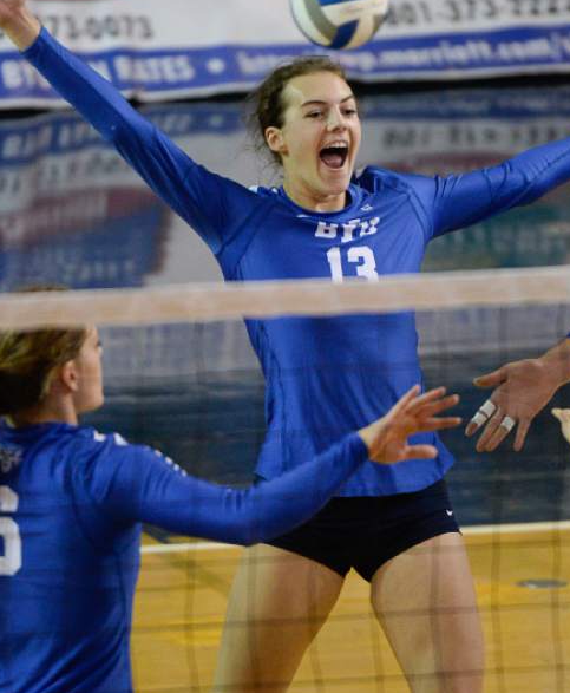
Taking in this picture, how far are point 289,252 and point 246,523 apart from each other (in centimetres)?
269

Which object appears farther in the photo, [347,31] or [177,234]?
[177,234]

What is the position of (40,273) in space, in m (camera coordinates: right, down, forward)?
(-1.42, -0.43, 21.67)

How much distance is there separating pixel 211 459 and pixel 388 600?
7.57 meters

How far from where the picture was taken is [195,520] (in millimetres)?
6370

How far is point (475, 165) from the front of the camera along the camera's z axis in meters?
26.3

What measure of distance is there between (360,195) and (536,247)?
13.5 meters

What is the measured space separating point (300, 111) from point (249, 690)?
1.45m

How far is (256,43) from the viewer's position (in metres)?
32.6

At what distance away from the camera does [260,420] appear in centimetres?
1708

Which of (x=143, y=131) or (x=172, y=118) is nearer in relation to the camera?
(x=143, y=131)

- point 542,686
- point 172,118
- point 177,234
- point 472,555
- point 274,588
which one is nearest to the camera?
point 274,588

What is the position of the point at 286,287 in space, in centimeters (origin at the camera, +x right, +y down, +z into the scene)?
(0, -10, 654)

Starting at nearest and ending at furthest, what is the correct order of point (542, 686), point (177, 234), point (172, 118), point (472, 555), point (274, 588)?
1. point (274, 588)
2. point (542, 686)
3. point (472, 555)
4. point (177, 234)
5. point (172, 118)

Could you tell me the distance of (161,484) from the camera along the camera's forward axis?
6.27 meters

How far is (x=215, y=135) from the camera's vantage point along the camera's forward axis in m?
29.5

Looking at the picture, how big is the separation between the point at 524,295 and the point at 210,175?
261 cm

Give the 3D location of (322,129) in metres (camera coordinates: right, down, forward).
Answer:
(0.09, -0.53, 9.06)

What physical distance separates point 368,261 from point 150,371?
9856mm

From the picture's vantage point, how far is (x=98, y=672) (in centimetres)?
656

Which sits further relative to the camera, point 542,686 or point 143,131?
point 542,686

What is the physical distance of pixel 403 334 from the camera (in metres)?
8.83

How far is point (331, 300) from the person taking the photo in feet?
21.4
